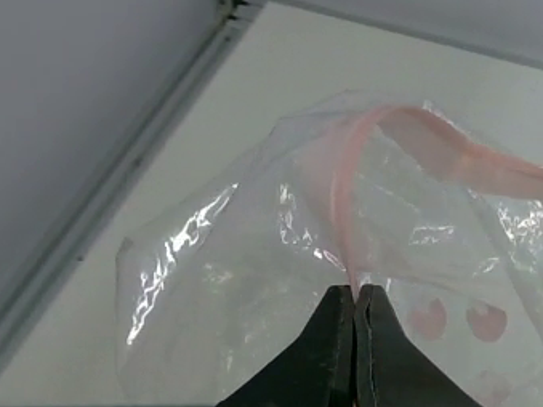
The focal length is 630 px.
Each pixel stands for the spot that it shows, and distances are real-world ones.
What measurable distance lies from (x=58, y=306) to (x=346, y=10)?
452mm

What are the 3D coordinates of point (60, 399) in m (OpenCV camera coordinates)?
(-0.155, 0.145, 0.480)

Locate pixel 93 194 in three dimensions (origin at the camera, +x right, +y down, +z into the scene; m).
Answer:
(-0.167, -0.008, 0.621)

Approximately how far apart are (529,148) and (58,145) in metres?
0.44

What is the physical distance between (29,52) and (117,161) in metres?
0.14

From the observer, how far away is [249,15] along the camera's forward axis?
30.09 inches

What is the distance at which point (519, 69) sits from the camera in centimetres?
64.4

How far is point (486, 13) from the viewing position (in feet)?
2.13

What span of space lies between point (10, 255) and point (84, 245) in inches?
2.77

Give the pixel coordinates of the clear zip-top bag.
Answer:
(473,269)

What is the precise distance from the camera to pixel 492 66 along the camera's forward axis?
2.132ft

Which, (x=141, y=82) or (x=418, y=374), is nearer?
(x=418, y=374)

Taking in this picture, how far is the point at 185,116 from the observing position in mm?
650

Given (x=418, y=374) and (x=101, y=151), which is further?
(x=101, y=151)

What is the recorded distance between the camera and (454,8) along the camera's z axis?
2.184ft

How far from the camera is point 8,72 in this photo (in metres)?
0.53

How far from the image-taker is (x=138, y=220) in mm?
575

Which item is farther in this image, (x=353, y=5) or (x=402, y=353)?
(x=353, y=5)
